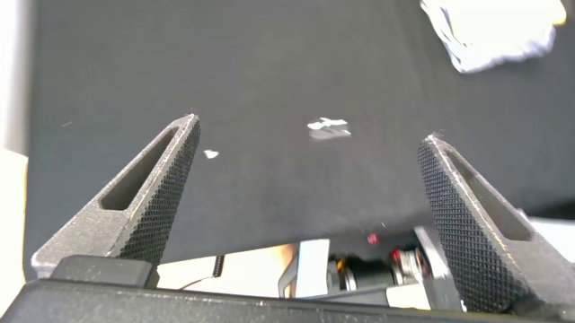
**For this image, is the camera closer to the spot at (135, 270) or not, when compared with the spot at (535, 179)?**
yes

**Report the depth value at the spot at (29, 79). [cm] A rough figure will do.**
roughly 45 cm

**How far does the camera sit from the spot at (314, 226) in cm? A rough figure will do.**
roughly 41 cm

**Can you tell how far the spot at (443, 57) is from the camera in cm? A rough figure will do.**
roughly 50 cm

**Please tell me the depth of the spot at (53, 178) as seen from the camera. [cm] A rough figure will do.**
roughly 41 cm

